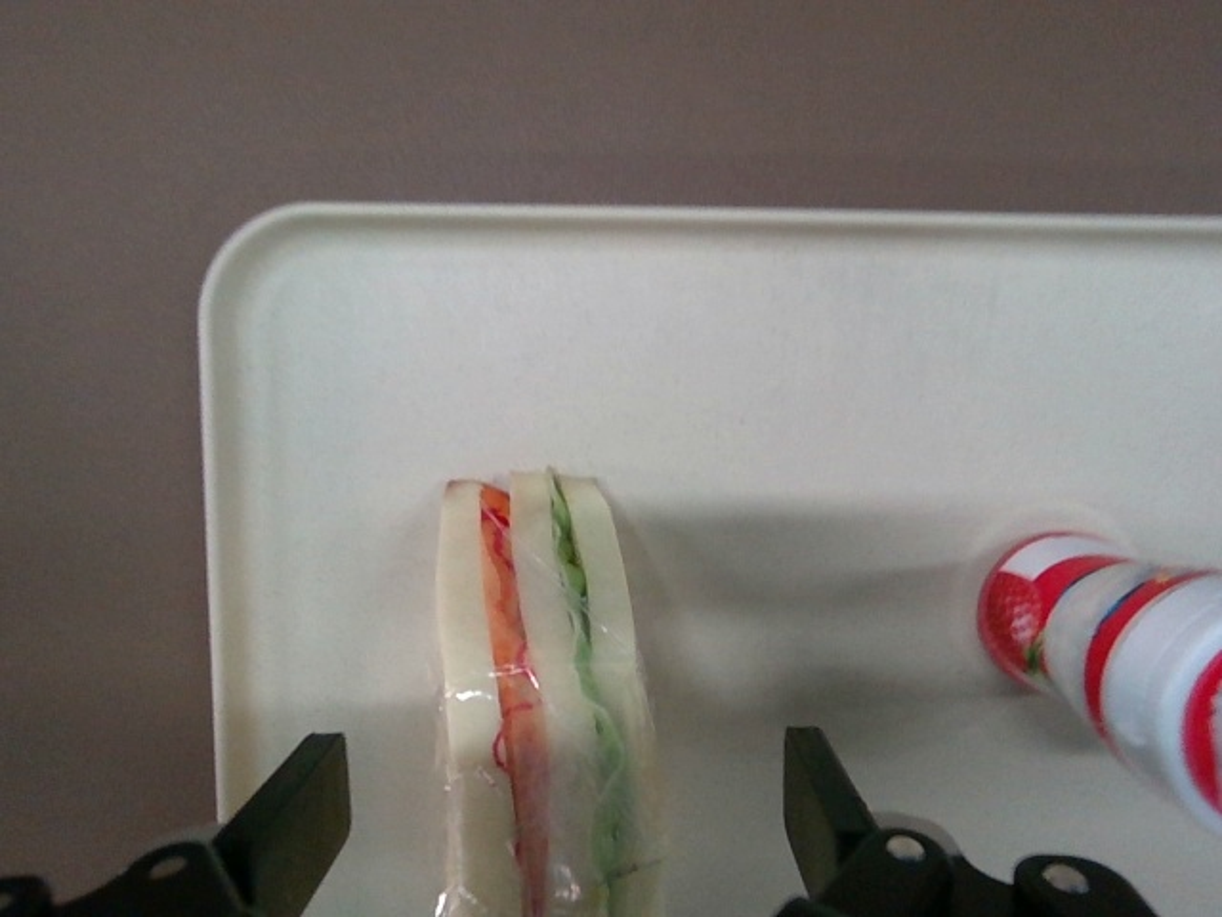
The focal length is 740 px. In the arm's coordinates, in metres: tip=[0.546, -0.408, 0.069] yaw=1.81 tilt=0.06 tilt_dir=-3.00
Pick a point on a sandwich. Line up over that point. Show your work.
Sandwich: at (548, 725)
Where the gripper would land: (562, 701)
Offset right in the image ≈ -0.003 m
Offset up in the image ≈ -0.004 m
Image right, in the arm's axes = (cos(yaw), sin(yaw)) = (cos(1.81), sin(1.81)) = (-0.237, 0.972)
Image up, in the arm's axes = (-sin(yaw), cos(yaw)) = (-0.972, -0.237)
Move = offset right × image right + offset up × image up = -0.003 × (-0.237, 0.972) + (-0.004) × (-0.972, -0.237) = (0.005, -0.002) m
Goal = tip + move = (0.546, -0.408) + (0.005, -0.002) = (0.551, -0.410) m
Length of the move = √(0.005² + (-0.002)²) = 0.005 m
Already lined up (within 0.02 m)? 0.005 < 0.02, so yes
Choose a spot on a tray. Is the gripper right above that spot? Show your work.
Tray: at (821, 409)
Where the gripper would land: (562, 701)
Offset right in the image ≈ 0.075 m
Offset up in the image ≈ 0.063 m
Image right, in the arm's axes = (cos(yaw), sin(yaw)) = (cos(1.81), sin(1.81)) = (-0.237, 0.972)
Image up, in the arm's axes = (-sin(yaw), cos(yaw)) = (-0.972, -0.237)
Move = offset right × image right + offset up × image up = 0.075 × (-0.237, 0.972) + 0.063 × (-0.972, -0.237) = (-0.079, 0.058) m
Goal = tip + move = (0.546, -0.408) + (-0.079, 0.058) = (0.467, -0.350) m
Length of the move = √((-0.079)² + 0.058²) = 0.098 m
Lined up (within 0.02 m)? 0.098 ≥ 0.02, so no
